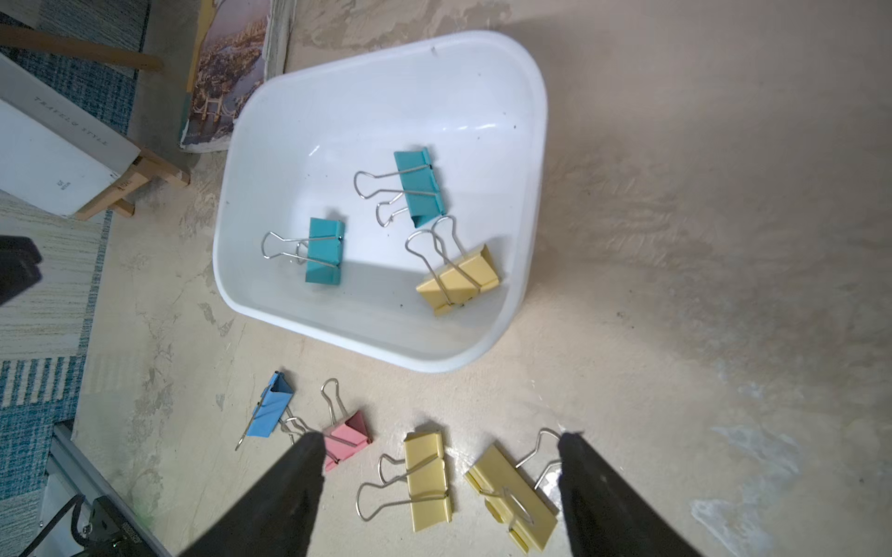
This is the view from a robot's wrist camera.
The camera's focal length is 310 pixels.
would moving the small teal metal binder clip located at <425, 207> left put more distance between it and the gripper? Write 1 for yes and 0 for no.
1

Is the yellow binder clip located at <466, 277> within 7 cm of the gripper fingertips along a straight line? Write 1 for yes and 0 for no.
0

